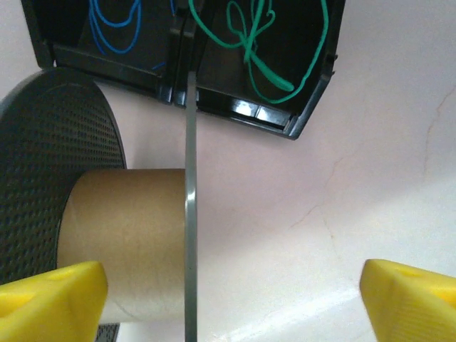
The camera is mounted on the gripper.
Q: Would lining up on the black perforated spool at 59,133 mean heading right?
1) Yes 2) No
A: 2
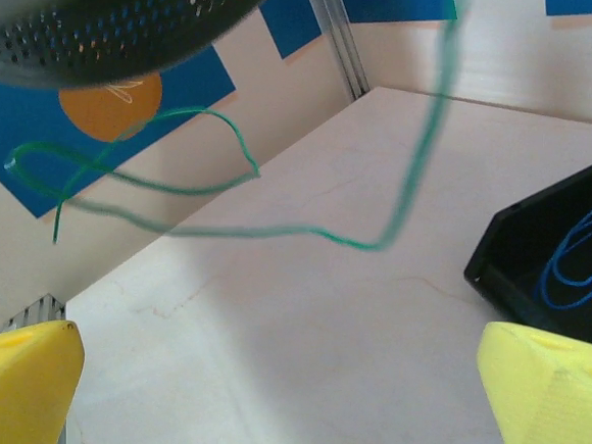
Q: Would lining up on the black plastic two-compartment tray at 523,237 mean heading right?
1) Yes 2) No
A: 1
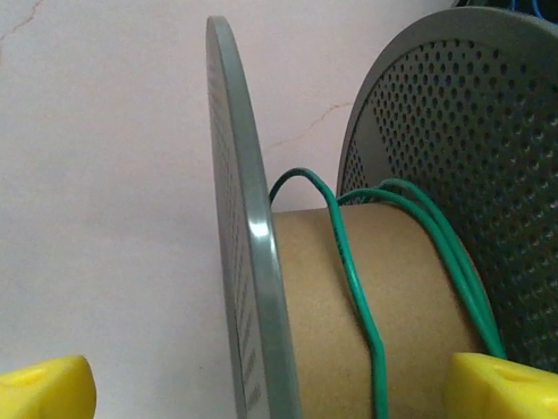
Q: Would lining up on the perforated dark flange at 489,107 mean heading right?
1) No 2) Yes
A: 2
